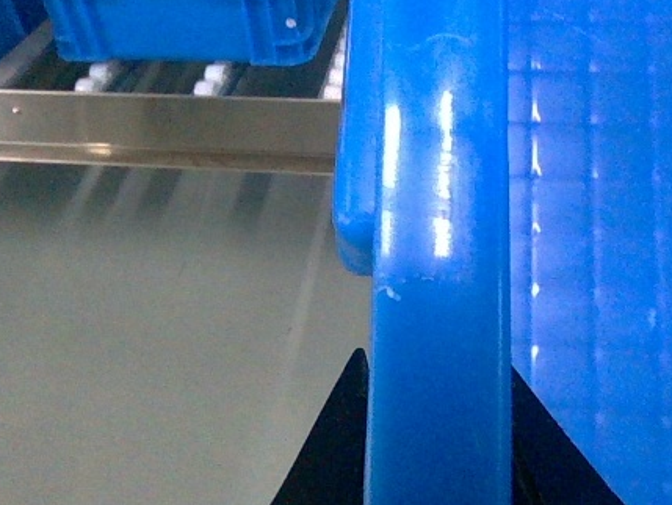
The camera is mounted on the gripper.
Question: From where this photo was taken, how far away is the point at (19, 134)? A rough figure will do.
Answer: around 77 cm

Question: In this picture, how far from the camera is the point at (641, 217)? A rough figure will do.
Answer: around 22 cm

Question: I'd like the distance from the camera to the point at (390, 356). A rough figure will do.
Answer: around 7 cm

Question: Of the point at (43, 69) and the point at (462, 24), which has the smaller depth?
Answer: the point at (462, 24)

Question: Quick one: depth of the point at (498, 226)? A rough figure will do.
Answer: around 7 cm

